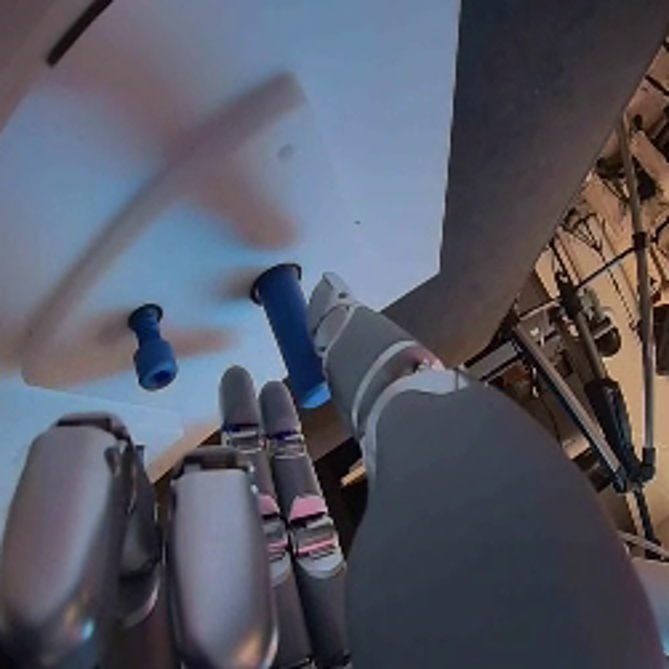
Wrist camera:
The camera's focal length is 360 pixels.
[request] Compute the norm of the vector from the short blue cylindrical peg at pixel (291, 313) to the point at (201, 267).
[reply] 3.3 centimeters
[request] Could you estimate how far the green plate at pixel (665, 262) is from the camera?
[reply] not in the image
